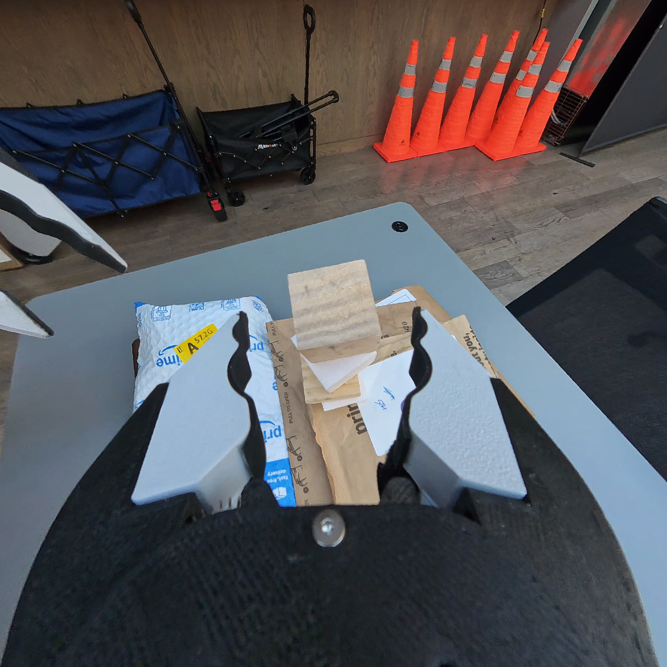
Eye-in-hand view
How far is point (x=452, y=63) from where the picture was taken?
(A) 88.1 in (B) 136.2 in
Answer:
A
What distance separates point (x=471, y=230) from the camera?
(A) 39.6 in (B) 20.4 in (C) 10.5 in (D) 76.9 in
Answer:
D
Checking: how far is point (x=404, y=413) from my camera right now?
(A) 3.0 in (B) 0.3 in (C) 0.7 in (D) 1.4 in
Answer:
A
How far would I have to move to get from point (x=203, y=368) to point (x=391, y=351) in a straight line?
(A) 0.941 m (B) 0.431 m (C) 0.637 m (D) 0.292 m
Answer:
D
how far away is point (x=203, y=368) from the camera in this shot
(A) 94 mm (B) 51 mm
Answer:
A
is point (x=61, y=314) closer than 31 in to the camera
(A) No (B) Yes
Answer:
B
